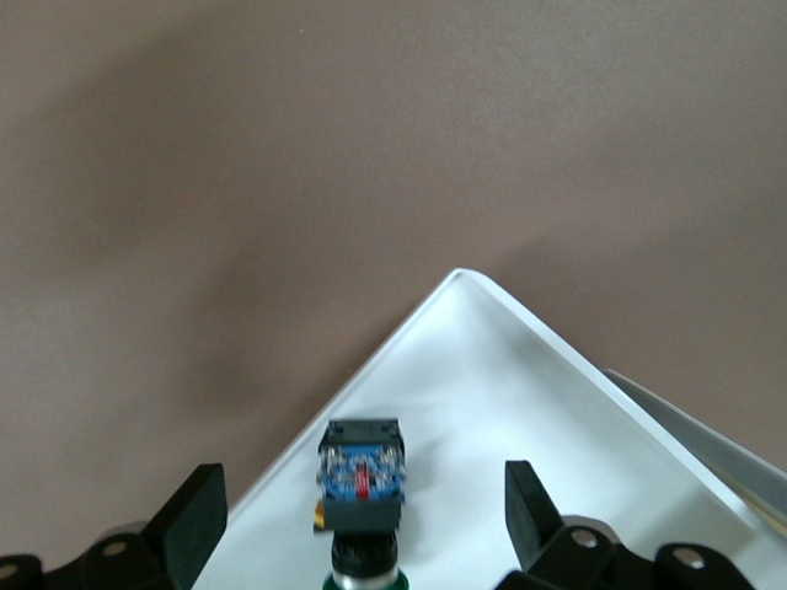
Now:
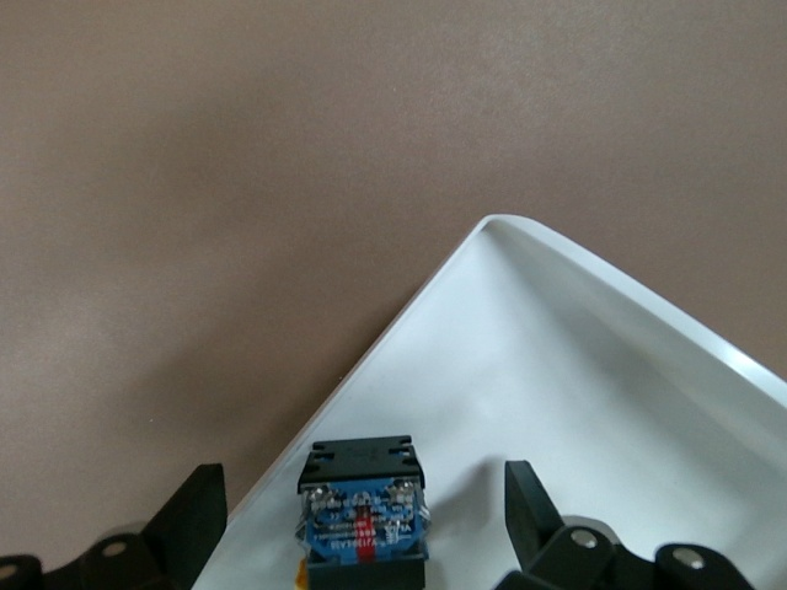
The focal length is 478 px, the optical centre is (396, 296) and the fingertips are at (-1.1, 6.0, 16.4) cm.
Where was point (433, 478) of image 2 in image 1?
[410, 447]
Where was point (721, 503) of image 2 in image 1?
[627, 481]
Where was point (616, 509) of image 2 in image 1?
[550, 476]
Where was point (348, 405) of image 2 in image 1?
[354, 394]
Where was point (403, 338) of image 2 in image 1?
[395, 350]
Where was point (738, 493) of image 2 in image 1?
[637, 473]
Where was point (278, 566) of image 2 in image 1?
[303, 500]
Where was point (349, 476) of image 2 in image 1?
[353, 443]
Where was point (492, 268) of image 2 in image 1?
[461, 306]
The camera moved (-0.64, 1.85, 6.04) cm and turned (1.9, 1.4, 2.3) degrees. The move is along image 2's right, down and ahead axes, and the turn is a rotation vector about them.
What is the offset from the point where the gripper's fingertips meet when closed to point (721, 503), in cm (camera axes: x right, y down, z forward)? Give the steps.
Same point in image 1: (627, 481)
Lens distortion: small
With the camera's turn undone = (627, 481) rotated by (-1.9, -1.4, -2.3) degrees = (623, 488)
Shift in x = 623 - 721 = -98 px
Pixels from centre = 623 - 396 = 227 px
Depth = (focal length * move right - pixels from centre * move ahead) / shift = (478 * (-0.64) - 227 * 6.04) / (-98) = (-305.92 - 1371.08) / (-98) = -1677 / (-98) = 17.1 cm
Right of the camera ~ 11.8 cm
Down from the camera ~ 7.5 cm
Offset = (right, down, depth) - fingertips = (11.8, 7.5, 17.1) - (-1.1, 6.0, 16.4) = (12.9, 1.5, 0.7) cm
Between the fingers? no
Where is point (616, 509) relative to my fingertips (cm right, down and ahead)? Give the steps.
Same point in image 1: (550, 476)
Lens distortion: small
With the camera's turn undone = (550, 476) rotated by (-1.9, -1.4, -2.3) degrees = (547, 487)
Shift in x = 547 - 616 = -69 px
Pixels from centre = 547 - 396 = 151 px
Depth = (focal length * move right - pixels from centre * move ahead) / shift = (478 * (-0.64) - 151 * 6.04) / (-69) = (-305.92 - 912.04) / (-69) = -1217.96 / (-69) = 17.7 cm
Right of the camera ~ 8.3 cm
Down from the camera ~ 8.0 cm
Offset = (right, down, depth) - fingertips = (8.3, 8.0, 17.7) - (-1.1, 6.0, 16.4) = (9.4, 2.0, 1.3) cm
Between the fingers? no
